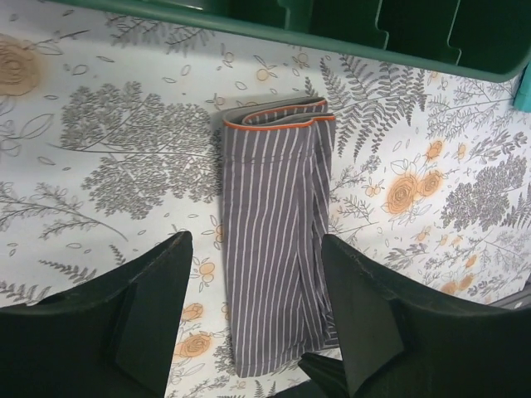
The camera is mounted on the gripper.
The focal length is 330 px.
lateral move to align with the striped cloth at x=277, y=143 - 13 millimetres right
remaining end effector advance to the striped cloth - 82 millimetres
